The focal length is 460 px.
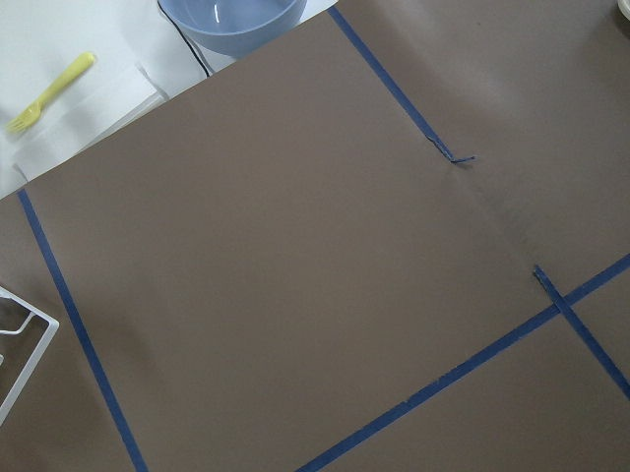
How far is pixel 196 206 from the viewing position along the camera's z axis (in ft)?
1.54

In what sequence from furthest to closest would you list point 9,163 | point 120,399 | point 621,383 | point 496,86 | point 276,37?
point 9,163, point 276,37, point 496,86, point 120,399, point 621,383

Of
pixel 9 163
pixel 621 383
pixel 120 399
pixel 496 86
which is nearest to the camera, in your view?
pixel 621 383

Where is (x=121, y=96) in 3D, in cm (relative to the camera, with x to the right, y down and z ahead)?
(-25.2, -18.4, 59.6)

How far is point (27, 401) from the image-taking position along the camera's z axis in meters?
0.44

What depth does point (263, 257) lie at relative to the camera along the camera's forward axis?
17.66 inches

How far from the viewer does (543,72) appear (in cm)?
46.3

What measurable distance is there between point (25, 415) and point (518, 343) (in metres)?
0.47

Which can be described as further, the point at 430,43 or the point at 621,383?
the point at 430,43

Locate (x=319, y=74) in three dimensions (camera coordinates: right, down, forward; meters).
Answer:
(0.005, -0.176, 0.490)

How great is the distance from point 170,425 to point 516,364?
0.32 meters

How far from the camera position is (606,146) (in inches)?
17.27

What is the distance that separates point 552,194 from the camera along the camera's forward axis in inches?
17.06

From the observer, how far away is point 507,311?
413 mm

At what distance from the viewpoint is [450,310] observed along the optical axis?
1.372 feet

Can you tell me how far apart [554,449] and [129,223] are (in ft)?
1.47

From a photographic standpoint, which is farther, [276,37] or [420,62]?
[276,37]

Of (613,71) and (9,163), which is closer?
(613,71)

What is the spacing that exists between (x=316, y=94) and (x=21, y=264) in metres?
0.36

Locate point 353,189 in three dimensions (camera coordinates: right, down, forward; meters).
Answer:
(0.039, -0.049, 0.455)

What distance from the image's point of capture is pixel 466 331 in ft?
1.35

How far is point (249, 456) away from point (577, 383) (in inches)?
11.52

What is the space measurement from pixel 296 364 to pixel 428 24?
379 mm
